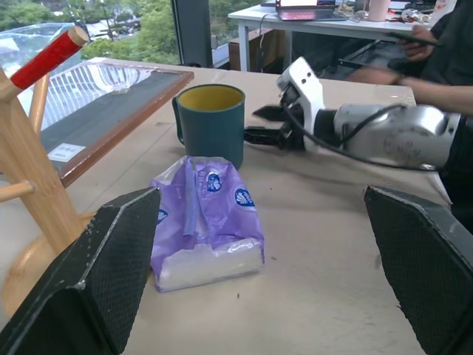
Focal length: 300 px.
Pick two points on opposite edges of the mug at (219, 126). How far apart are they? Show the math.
Real size ≈ 7.8 cm
Edges: (177, 125), (243, 127)
Apparent size = √((243 - 177)² + (127 - 125)²) = 66 px
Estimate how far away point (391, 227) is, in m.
0.084
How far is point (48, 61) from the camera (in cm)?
15.3
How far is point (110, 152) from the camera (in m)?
0.429
